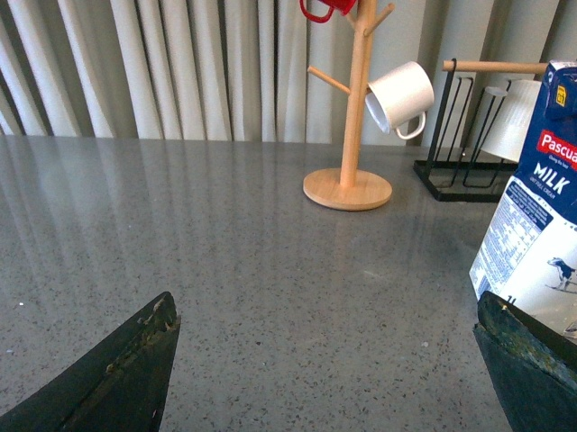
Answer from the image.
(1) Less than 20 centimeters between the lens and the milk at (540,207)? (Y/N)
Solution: N
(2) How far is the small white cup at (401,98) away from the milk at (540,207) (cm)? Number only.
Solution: 22.5
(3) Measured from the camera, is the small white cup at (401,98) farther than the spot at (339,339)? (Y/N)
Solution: Y
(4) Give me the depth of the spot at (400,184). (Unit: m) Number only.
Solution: 0.560
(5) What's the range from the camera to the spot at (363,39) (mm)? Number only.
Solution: 410
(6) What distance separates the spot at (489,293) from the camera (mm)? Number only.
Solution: 93
